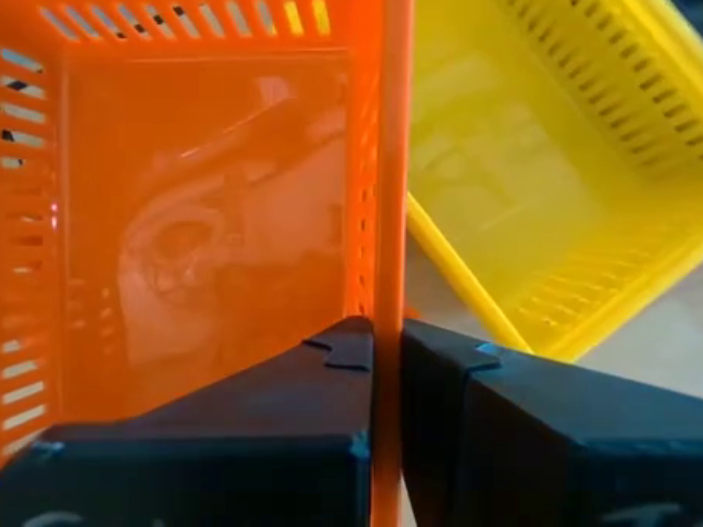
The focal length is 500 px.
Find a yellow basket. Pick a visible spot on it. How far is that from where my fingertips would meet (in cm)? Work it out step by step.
Where the fingertips would meet: pixel (372, 343), depth ≈ 11.0 cm
Yellow basket: pixel (602, 158), depth ≈ 23.4 cm
Forward = object depth − fingertip depth = 23.4 − 11.0 = 12.4 cm
Right of the fingertips ≈ 12.1 cm
Down from the fingertips ≈ -6.6 cm
Total distance = √(forward² + right² + down²) = √(12.4² + 12.1² + (-6.6)²) = 18.5 cm
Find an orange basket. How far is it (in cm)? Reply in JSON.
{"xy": [118, 137], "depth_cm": 19.4}
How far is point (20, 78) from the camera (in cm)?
17.8
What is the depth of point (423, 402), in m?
0.073
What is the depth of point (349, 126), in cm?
18.3
